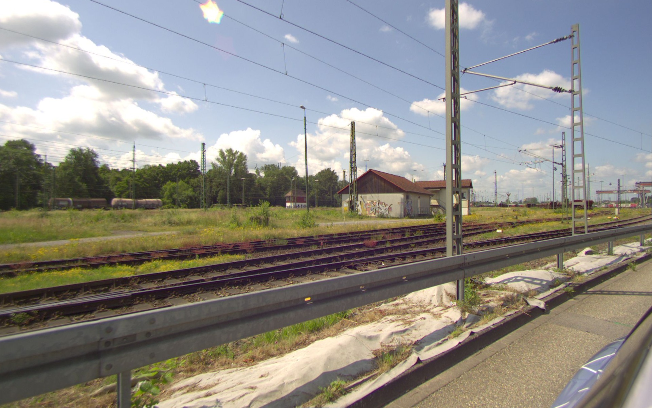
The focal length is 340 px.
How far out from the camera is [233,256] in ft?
37.5

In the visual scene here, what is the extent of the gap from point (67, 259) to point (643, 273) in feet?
49.9

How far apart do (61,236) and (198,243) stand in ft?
30.4

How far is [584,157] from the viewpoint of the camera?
35.5 ft

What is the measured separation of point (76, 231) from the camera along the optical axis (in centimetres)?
1920

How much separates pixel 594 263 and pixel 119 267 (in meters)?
12.1

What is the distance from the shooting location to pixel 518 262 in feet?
32.5

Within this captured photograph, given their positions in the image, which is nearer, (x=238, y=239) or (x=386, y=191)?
(x=238, y=239)

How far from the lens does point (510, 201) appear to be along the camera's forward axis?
73.0 metres

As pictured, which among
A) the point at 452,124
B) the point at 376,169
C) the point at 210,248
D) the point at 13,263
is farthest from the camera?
the point at 376,169

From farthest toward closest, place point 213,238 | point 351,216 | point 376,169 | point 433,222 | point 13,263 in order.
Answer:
point 376,169
point 351,216
point 433,222
point 213,238
point 13,263

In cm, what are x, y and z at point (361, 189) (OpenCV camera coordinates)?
(563, -137, 4725)

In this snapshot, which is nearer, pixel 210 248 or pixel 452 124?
pixel 452 124

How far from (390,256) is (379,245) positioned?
4.21m

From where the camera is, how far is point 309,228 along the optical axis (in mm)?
20321

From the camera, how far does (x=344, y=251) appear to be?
13.3 meters

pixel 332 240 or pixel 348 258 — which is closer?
pixel 348 258

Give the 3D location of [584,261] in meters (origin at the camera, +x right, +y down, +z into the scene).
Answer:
(6.64, 1.49, 8.51)

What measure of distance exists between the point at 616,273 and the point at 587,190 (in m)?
4.71

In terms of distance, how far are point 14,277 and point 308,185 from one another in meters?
31.9

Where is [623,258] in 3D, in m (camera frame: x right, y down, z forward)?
(7.70, 1.44, 8.60)

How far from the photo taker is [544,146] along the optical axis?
33.0 metres

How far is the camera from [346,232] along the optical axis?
2072 centimetres
